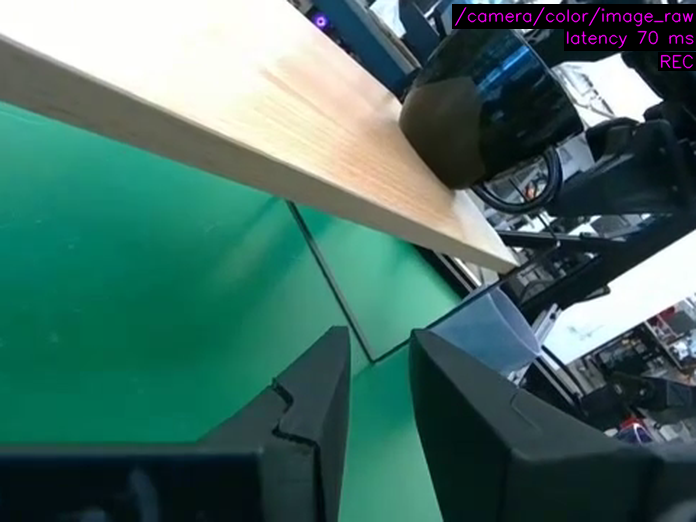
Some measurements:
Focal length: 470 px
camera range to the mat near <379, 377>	39 centimeters.
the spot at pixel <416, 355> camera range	9 centimeters.
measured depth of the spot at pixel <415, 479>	34 centimeters.
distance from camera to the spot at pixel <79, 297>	22 centimeters.
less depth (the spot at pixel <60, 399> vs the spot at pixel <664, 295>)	The spot at pixel <60, 399>.
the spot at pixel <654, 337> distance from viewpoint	311 centimeters.
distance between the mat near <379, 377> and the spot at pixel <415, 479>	8 centimeters.
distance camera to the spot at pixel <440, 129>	31 centimeters.
